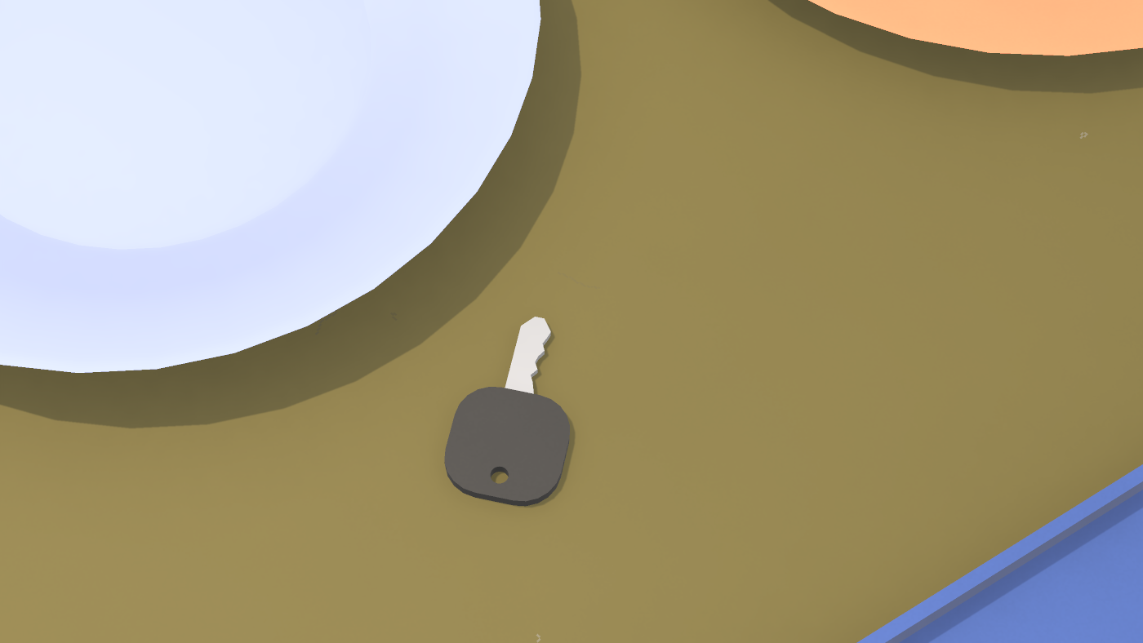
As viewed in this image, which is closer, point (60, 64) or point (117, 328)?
point (117, 328)

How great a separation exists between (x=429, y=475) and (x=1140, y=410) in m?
0.16

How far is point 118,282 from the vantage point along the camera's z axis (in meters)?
0.45

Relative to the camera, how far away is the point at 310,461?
1.438 feet

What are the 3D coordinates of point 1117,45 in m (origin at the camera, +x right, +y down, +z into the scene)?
(0.129, -0.065, 0.474)

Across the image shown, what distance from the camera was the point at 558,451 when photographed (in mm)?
437

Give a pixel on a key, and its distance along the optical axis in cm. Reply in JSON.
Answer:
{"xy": [510, 432], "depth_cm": 43.9}

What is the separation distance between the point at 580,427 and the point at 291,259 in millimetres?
75

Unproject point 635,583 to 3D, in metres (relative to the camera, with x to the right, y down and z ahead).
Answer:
(0.014, 0.056, 0.426)

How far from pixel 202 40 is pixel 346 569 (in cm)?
14.1

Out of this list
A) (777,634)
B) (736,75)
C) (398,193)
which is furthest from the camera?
(736,75)

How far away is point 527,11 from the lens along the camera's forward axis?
0.47m

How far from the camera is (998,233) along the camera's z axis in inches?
18.41

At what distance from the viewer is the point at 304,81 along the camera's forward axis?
1.573 feet

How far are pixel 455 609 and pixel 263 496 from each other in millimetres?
49

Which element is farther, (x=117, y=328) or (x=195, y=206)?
(x=195, y=206)

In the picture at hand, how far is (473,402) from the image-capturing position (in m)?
0.44

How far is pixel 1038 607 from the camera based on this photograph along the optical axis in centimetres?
42.2
